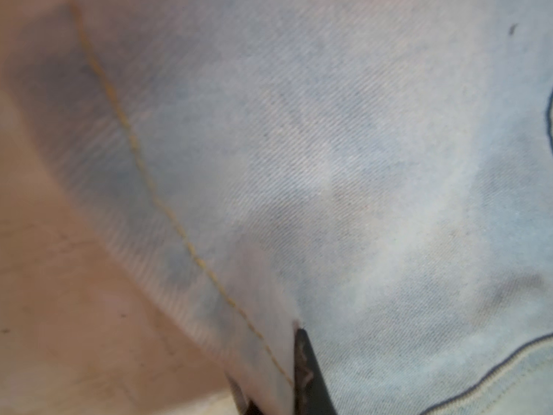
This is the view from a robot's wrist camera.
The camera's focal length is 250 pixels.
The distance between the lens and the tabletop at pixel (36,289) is 91 millimetres.
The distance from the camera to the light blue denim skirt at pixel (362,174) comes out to 82 millimetres.
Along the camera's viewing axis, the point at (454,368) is 103 millimetres out.
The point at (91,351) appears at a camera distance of 95 millimetres.
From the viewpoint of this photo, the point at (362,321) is 99 millimetres away.
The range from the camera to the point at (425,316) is 98 millimetres.
